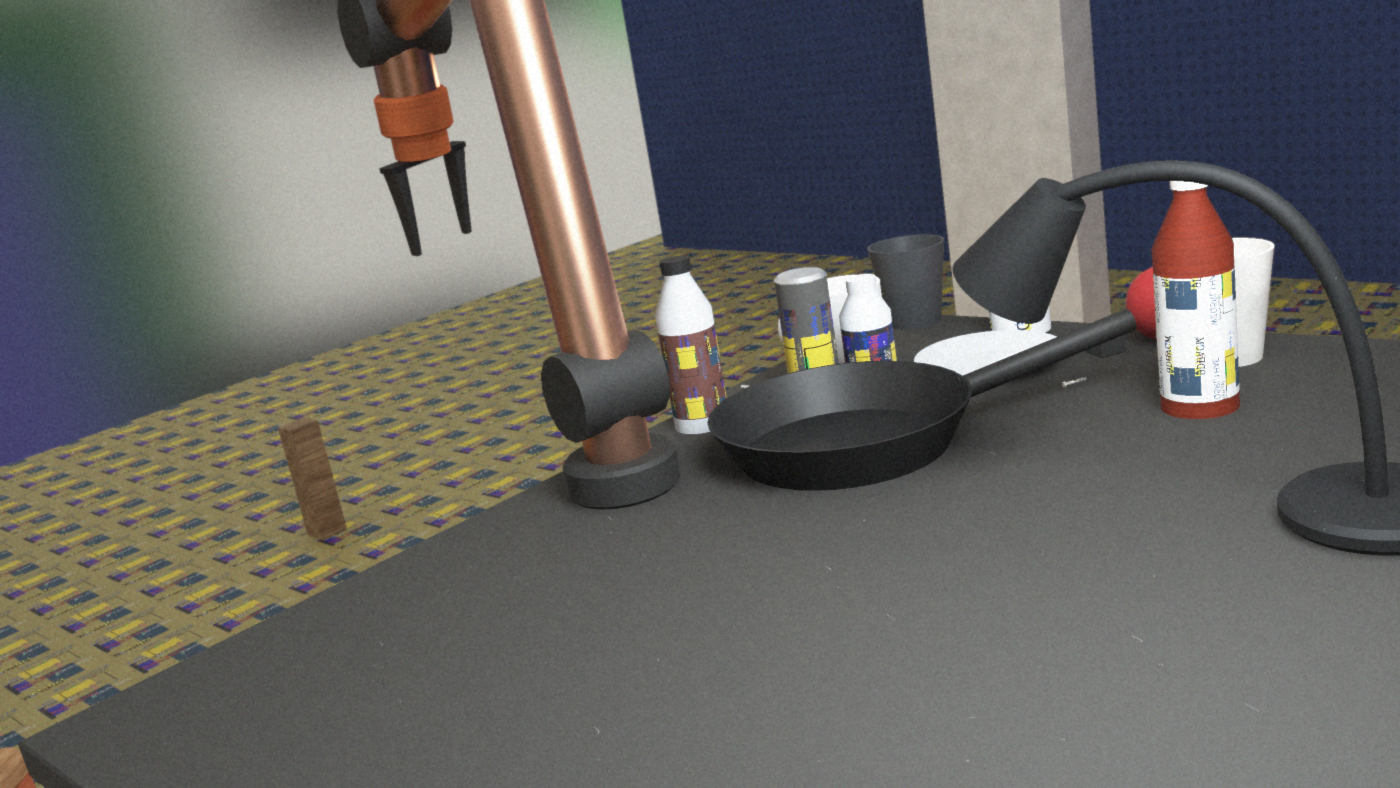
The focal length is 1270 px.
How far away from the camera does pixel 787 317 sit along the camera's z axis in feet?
4.17

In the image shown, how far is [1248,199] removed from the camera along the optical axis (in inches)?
33.39

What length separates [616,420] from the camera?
3.647 ft

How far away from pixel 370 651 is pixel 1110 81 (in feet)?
14.26

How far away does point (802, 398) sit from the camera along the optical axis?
49.50 inches

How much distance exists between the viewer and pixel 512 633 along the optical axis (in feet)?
3.03

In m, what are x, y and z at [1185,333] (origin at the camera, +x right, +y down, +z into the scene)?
(0.411, -0.051, 1.077)

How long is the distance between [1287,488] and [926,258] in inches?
24.81

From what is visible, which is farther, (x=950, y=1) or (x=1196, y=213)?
(x=950, y=1)

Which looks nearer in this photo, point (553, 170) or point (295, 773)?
point (295, 773)

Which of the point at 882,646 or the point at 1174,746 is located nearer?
the point at 1174,746

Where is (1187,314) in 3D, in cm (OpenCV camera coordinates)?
(41.0, -6.7, 107.1)

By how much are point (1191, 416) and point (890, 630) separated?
419 millimetres

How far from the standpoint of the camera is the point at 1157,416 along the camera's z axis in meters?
1.12

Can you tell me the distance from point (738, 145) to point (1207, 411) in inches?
207.68

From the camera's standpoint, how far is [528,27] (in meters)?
1.05

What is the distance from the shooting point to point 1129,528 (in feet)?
3.02
